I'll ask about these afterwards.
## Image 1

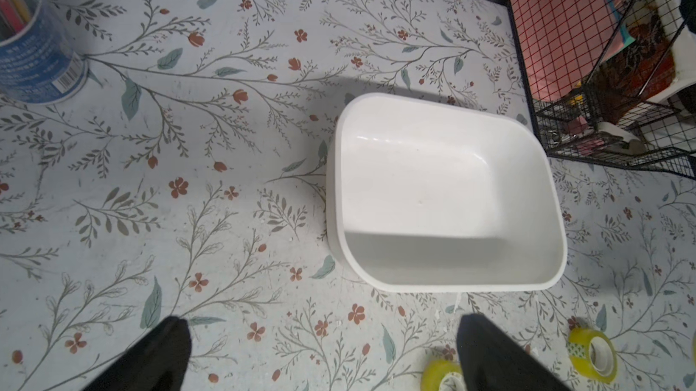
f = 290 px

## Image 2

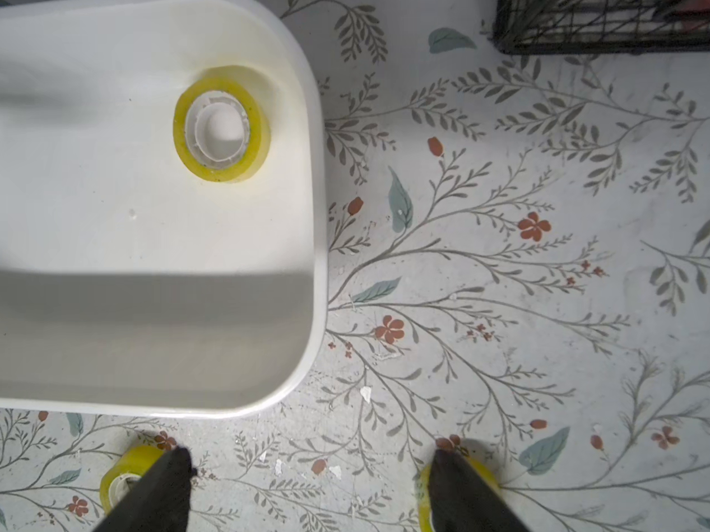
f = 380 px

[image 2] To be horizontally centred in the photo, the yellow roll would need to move right.
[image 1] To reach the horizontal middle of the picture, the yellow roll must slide left.
